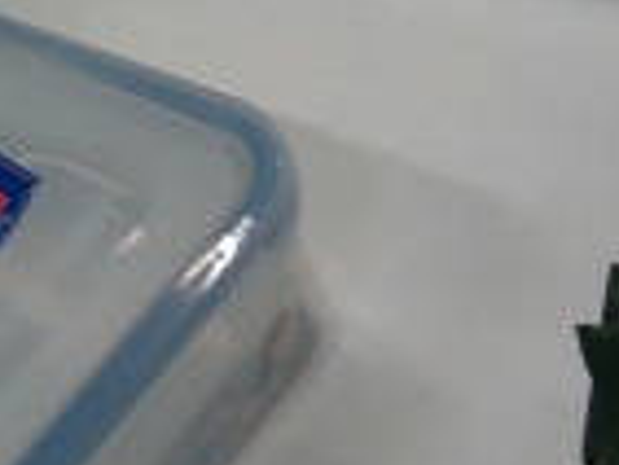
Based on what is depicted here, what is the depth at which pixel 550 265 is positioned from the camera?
0.19 meters

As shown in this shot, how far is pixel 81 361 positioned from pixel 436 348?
7.3 centimetres

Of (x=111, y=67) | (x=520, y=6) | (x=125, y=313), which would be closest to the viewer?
(x=125, y=313)

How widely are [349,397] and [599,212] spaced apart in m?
0.06

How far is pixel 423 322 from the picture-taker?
188 millimetres

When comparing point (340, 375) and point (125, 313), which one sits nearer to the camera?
point (125, 313)

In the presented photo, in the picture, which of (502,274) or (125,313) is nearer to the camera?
(125,313)

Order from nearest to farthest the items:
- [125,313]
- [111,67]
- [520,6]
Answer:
[125,313] → [111,67] → [520,6]

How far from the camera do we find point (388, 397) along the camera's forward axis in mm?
181

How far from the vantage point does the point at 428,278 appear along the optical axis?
0.635ft

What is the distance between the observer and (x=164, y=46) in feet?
0.87

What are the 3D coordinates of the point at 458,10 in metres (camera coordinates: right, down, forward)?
(0.035, -0.053, 0.237)

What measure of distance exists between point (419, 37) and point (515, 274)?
73mm

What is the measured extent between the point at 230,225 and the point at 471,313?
60 mm

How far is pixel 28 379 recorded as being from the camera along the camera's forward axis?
14.0 cm

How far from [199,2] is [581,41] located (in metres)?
0.11

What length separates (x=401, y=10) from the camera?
243 mm

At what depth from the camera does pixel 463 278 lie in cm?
19.1

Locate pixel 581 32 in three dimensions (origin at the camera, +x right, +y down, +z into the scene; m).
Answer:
(0.058, -0.043, 0.220)

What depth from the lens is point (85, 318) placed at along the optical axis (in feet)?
0.47

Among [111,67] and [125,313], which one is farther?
[111,67]

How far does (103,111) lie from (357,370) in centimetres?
6.9

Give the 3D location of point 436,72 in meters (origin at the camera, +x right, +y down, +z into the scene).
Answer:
(0.028, -0.037, 0.227)
